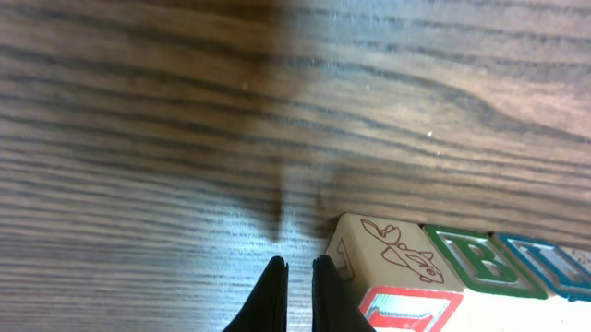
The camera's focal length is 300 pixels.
Q1. Hey, which is nearer the camera, the spot at (133, 117) or the spot at (294, 231)?
A1. the spot at (133, 117)

Q2. Compare the depth of the spot at (418, 35) and the spot at (150, 265). Which is farther?
A2. the spot at (150, 265)

Q3. How far off is the spot at (531, 117) from whoever took this picture? Round it. Say it as you would aloud.
A3. nine centimetres

Q4. Quick check: how far is the spot at (294, 231) from the spot at (531, 117)? Round it. Say it as you would aloud.
A4. eight centimetres

Q5. what is distance between the spot at (446, 74) and the spot at (133, 117)
Round it. Say it as you would aloud.
A5. nine centimetres

Q6. Distance from camera: which is greater, the spot at (251, 273) or the spot at (446, 74)?
A6. the spot at (251, 273)

Q7. Please estimate how far the spot at (150, 265) lies from the spot at (251, 273). Round it. Say it as you would aloud.
A7. four centimetres

